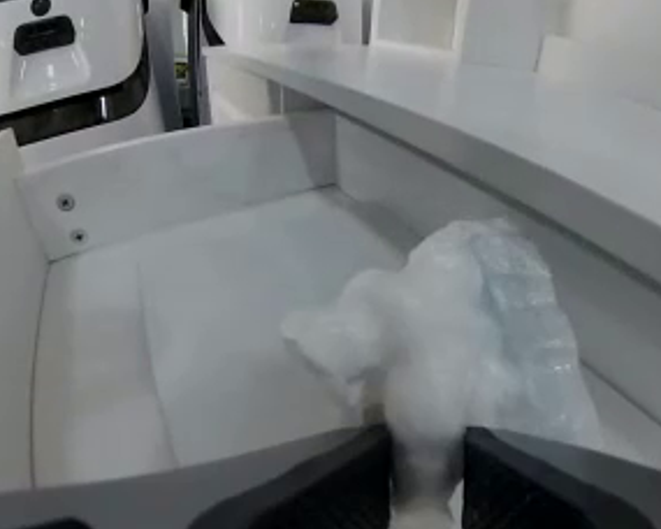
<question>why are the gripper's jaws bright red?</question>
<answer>they're not red, they're black.</answer>
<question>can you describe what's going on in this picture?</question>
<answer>a gripper with dark jaws is holding a crumpled, see-through whitish plastic bag or wrap over an open white drawer. the drawer looks otherwise empty, and a white surface runs along its right side. some glossy white equipment with black parts is in the background.</answer>
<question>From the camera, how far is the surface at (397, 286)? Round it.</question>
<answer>0.11 meters.</answer>
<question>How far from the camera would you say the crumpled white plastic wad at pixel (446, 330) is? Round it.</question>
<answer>0.10 meters.</answer>
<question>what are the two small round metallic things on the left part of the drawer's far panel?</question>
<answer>they look like screws fastening the panel.</answer>
